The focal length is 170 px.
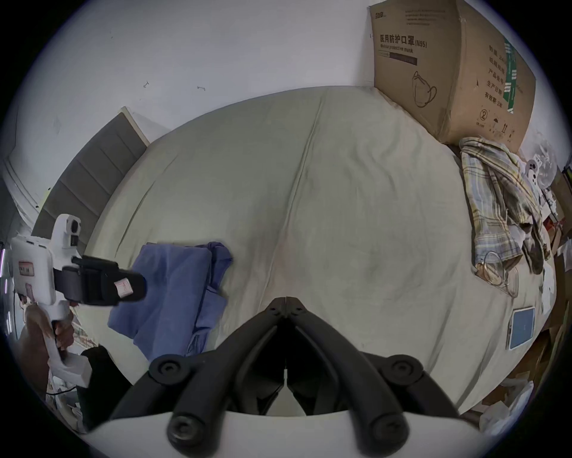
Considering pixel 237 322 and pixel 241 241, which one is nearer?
pixel 237 322

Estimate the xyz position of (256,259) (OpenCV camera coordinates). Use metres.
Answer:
(-0.042, 0.042, 0.234)

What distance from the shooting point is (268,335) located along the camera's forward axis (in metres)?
0.066

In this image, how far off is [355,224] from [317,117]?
381 mm

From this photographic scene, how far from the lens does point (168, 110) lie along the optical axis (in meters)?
0.711

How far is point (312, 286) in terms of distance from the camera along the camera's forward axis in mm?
200

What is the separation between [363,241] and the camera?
21.6cm

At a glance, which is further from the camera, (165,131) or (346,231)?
(165,131)

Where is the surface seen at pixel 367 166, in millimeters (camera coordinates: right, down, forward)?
(157, -121, 287)

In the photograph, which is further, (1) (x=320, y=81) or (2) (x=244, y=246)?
(1) (x=320, y=81)

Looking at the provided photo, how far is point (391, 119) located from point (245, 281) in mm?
579

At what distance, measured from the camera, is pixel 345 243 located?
8.69 inches

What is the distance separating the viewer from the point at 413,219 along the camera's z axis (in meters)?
0.215

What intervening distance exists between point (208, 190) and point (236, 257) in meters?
0.187

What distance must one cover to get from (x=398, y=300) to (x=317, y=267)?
0.374 ft

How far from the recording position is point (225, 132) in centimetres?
49.9

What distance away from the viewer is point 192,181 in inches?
14.94

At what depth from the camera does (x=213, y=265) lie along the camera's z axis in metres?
0.226

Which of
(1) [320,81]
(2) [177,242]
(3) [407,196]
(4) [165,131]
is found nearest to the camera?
(3) [407,196]

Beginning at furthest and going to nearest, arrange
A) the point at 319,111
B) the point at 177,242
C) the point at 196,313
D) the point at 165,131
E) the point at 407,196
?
the point at 165,131, the point at 319,111, the point at 177,242, the point at 407,196, the point at 196,313

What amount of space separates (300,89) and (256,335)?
95.9cm

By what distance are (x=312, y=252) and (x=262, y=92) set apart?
0.912m

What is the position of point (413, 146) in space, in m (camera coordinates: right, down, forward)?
(0.308, -0.200, 0.300)
